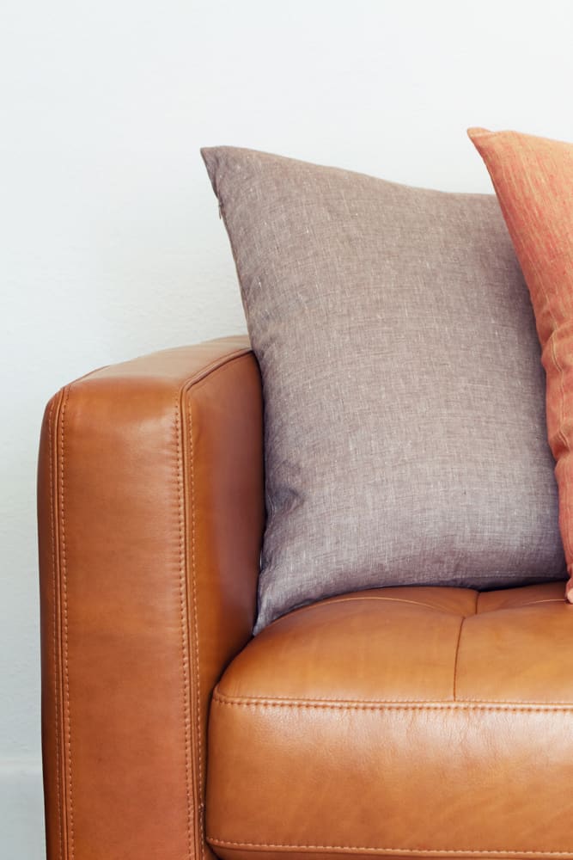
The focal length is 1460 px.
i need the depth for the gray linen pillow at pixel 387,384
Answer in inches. around 58.8 in
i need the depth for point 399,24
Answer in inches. around 79.0 in
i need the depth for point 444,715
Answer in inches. around 48.6 in
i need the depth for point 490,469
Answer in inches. around 58.1 in
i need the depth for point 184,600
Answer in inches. around 50.8 in
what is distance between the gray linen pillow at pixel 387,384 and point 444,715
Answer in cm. around 39.0 cm
